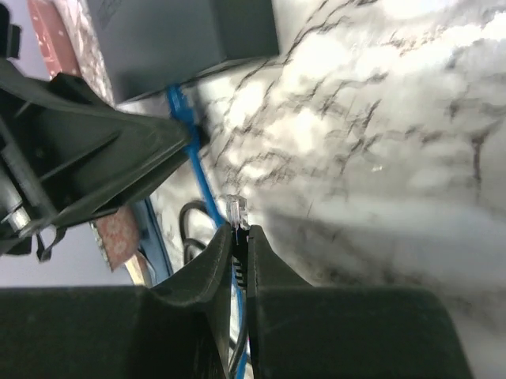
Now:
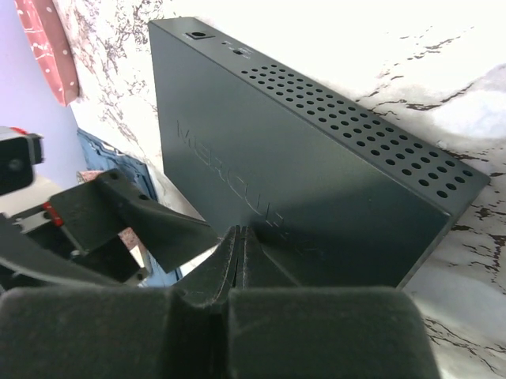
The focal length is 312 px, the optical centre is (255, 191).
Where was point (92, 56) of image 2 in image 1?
[94, 69]
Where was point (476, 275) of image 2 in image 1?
[458, 197]
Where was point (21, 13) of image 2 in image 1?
[41, 44]
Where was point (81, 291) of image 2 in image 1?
on the gripper
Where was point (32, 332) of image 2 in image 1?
on the gripper
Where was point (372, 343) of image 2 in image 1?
on the gripper
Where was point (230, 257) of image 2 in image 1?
on the gripper
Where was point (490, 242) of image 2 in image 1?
[467, 145]
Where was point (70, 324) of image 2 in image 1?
on the gripper
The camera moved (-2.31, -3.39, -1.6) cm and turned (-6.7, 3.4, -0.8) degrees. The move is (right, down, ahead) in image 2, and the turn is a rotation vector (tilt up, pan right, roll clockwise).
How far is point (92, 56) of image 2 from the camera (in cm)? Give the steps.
In image 1: (94, 69)
Lens distortion: small
With the camera's turn undone = (94, 69) rotated by (6.7, -3.4, 0.8) degrees = (62, 17)
Parallax in y = 17 - 56 = -39 px
Pixels from centre = 17 - 191 = -174 px
Depth = (focal length * move down - pixels from centre * move ahead) / parallax = (312 * (-3.39) - (-174) * (-1.6)) / (-39) = (-1057.68 - 278.4) / (-39) = -1336.08 / (-39) = 34.3 cm
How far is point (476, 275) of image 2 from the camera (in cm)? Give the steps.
In image 1: (458, 197)
Lens distortion: small
With the camera's turn undone = (458, 197) rotated by (6.7, -3.4, 0.8) degrees = (433, 163)
Parallax in y = 163 - 275 = -112 px
Pixels from centre = 163 - 191 = -28 px
Depth = (focal length * move down - pixels from centre * move ahead) / parallax = (312 * (-3.39) - (-28) * (-1.6)) / (-112) = (-1057.68 - 44.8) / (-112) = -1102.48 / (-112) = 9.8 cm
